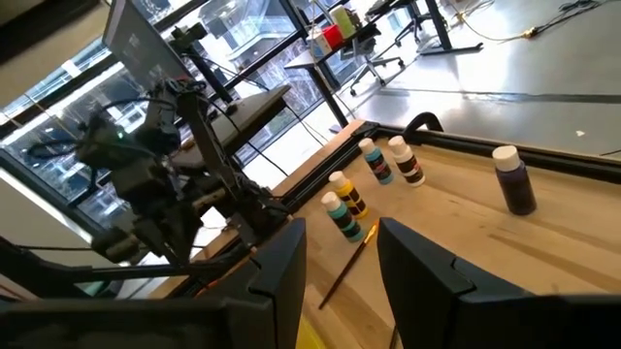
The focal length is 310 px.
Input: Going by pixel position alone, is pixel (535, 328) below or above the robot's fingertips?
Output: below
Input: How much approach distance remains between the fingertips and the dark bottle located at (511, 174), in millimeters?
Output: 266 mm
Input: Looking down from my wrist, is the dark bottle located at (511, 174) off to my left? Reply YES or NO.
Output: NO
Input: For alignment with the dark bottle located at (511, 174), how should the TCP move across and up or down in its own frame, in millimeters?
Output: right 230 mm; down 79 mm
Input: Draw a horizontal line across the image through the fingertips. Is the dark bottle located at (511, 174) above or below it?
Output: above
